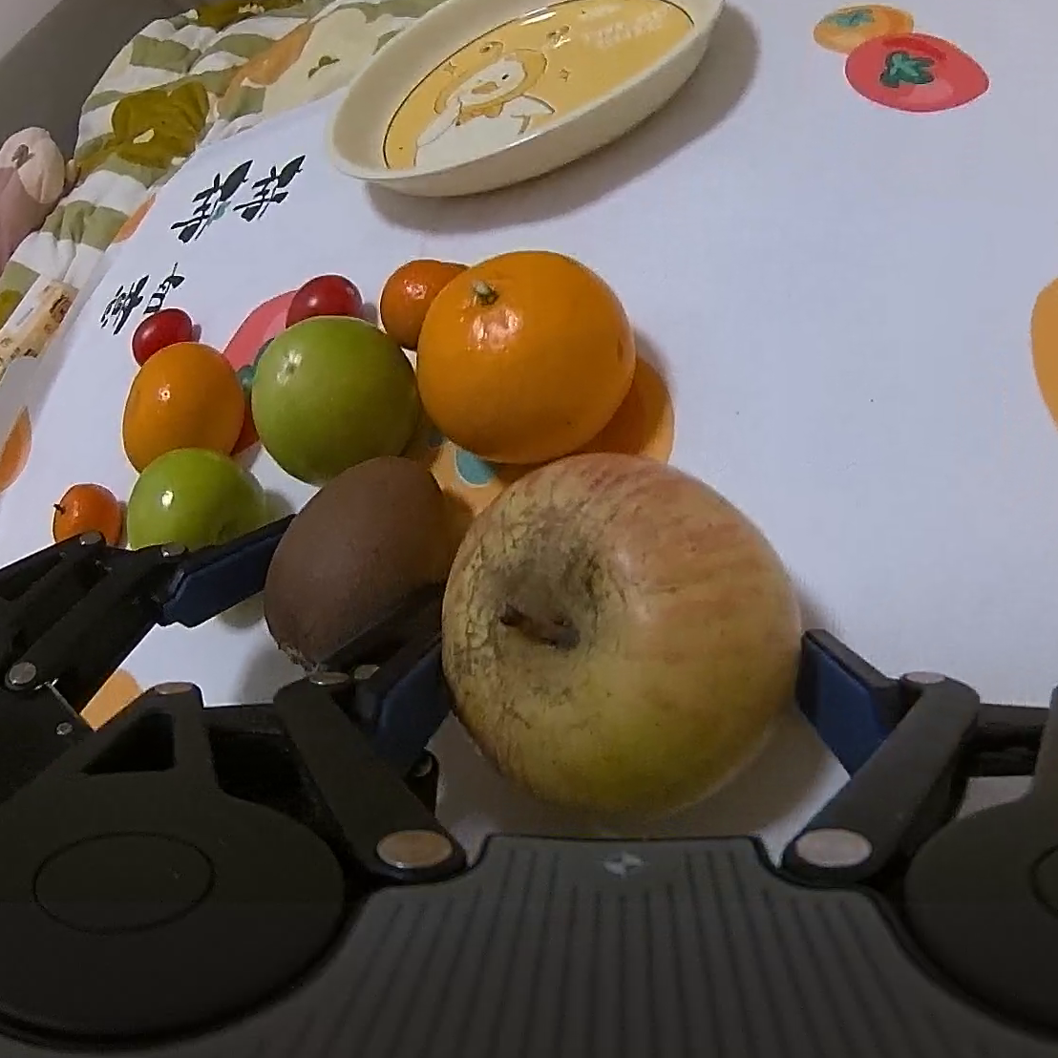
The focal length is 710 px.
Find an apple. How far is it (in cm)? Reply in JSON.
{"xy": [622, 621], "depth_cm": 11.2}
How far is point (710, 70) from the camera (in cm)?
27.3
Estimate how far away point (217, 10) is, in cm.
113.9
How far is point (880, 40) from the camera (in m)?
0.252
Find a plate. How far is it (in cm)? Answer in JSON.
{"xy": [553, 56], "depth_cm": 30.9}
